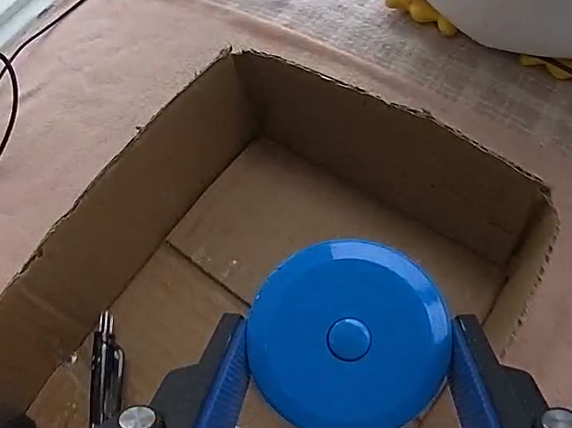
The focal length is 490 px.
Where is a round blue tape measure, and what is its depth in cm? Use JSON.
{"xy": [346, 328], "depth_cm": 10.8}
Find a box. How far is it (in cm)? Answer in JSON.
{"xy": [266, 160], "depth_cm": 26.1}
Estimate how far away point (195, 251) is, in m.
0.236
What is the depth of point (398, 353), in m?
0.107
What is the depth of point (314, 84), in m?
0.215
